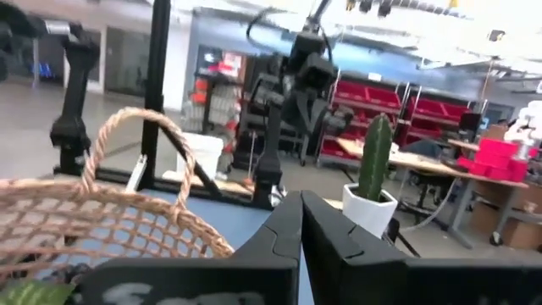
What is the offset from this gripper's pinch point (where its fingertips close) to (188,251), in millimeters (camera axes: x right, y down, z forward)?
(-123, 112, 257)

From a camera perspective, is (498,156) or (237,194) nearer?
(237,194)

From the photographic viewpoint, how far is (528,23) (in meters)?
4.047

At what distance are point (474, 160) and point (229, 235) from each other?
3021 mm

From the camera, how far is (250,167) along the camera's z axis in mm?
4035

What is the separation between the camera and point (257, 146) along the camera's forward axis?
4140 millimetres

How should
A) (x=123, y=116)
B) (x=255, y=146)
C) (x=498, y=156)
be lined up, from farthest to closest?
1. (x=255, y=146)
2. (x=498, y=156)
3. (x=123, y=116)

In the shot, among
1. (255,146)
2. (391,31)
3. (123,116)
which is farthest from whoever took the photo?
(391,31)

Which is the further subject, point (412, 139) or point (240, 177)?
point (412, 139)

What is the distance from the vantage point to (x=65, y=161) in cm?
82.7

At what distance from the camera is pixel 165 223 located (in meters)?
0.383

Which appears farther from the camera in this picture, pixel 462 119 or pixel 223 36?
pixel 223 36

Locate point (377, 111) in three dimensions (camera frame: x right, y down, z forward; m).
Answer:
(1.888, -0.766, 4.890)

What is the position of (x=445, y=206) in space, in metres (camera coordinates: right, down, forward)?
(2.329, 0.698, 3.630)

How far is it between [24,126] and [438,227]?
5.626 m

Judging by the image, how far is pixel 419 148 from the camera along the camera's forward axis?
11.349ft

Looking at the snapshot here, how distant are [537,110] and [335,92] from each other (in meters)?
2.705

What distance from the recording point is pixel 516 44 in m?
4.553

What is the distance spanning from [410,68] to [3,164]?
20.555 feet

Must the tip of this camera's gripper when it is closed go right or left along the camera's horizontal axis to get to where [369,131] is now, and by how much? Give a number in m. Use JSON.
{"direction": "right", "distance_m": 0.256}

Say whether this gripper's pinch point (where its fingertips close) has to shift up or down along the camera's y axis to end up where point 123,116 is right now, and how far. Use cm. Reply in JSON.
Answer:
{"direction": "up", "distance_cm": 6.3}

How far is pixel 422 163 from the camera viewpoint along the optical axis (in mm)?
2778

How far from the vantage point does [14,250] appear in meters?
0.317

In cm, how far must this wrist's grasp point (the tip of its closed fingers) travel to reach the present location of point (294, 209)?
2.4

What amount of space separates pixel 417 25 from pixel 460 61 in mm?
1286

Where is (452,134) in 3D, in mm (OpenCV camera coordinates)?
(3370, -371, 5056)

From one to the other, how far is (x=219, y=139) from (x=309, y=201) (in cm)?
300.3
